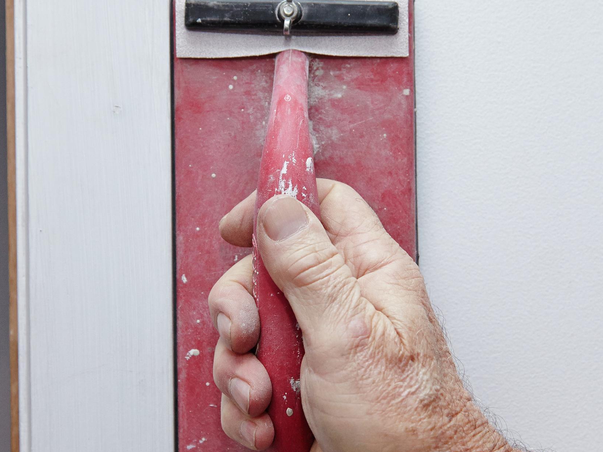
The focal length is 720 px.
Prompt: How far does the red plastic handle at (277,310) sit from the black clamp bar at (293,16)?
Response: Around 12.2 centimeters

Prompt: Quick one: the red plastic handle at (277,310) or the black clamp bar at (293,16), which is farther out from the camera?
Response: The black clamp bar

